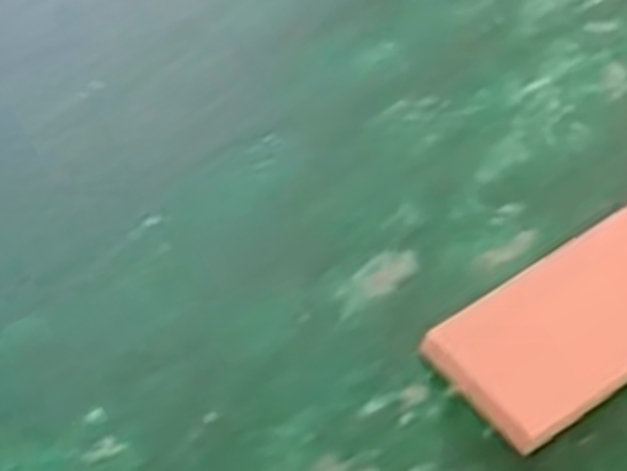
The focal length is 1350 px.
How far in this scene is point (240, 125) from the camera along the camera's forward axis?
85.5 cm

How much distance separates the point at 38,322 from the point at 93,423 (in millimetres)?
72

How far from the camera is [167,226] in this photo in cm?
79.7

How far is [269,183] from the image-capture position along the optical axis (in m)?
0.829

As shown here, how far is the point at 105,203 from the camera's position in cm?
79.2

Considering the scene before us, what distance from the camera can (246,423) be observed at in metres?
0.715

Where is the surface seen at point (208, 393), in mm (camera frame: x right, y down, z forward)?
(-56, 84, 724)

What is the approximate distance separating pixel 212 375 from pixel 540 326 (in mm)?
182

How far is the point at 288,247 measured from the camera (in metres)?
0.797

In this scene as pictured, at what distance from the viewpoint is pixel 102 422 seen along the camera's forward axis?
0.698 m

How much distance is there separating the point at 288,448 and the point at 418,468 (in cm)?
6.7

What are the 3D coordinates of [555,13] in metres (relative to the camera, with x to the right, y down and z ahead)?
(0.165, -0.154, 0.959)

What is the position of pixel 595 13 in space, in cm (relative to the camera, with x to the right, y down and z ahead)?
(19.4, -15.5, 96.8)

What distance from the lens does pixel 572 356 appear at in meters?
0.759

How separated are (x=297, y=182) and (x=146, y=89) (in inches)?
4.53

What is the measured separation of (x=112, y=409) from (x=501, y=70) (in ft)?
1.206

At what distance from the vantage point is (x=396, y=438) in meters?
0.724

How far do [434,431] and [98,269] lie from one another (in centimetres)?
20.5
